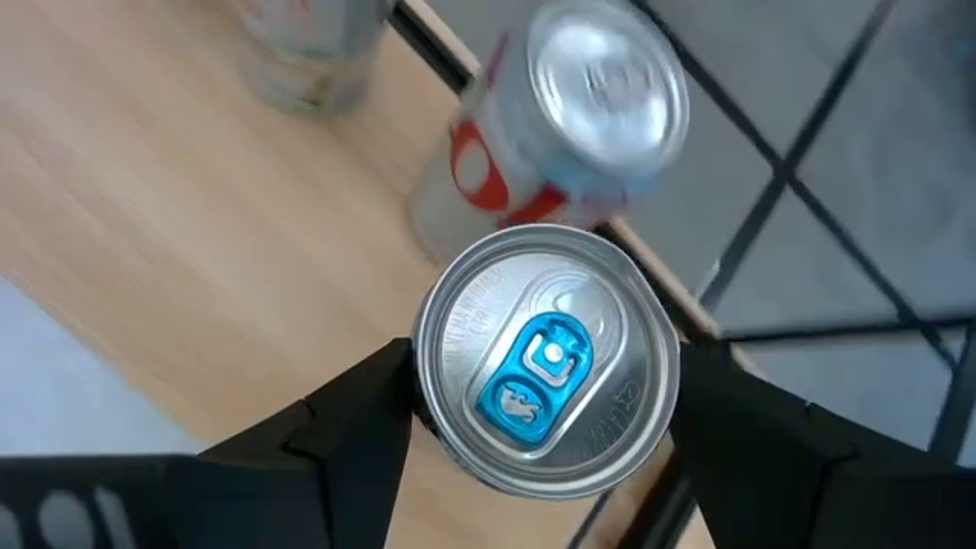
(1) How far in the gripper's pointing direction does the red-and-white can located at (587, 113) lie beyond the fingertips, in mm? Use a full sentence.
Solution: The red-and-white can located at (587, 113) lies ahead of the gripper tips, along the gripper axis, by 50 millimetres.
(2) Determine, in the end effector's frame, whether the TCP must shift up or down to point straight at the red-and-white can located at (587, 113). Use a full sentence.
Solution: To aim directly at the red-and-white can located at (587, 113), the end effector must shift, in its own frame, up.
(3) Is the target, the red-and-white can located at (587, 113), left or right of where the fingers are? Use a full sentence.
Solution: From the hand's current position, the red-and-white can located at (587, 113) is to the right.
